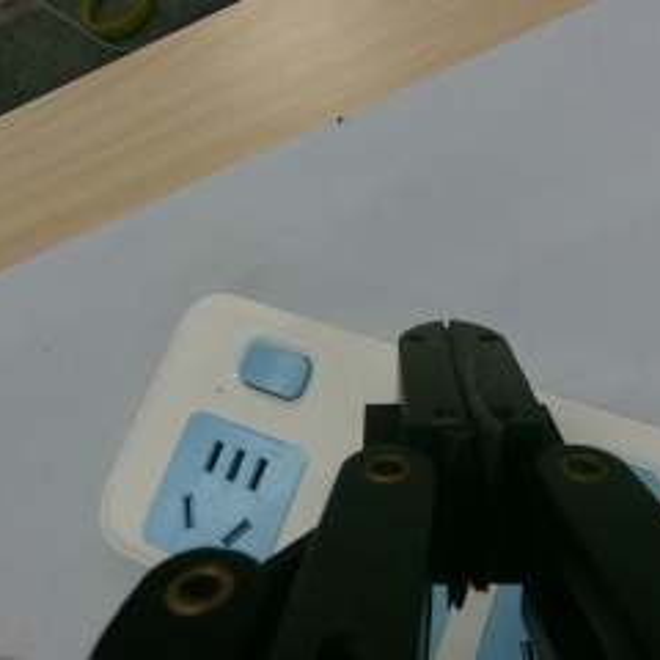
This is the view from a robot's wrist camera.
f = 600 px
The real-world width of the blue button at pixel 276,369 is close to 1.2 cm.
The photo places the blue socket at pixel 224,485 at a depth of 14.3 cm.
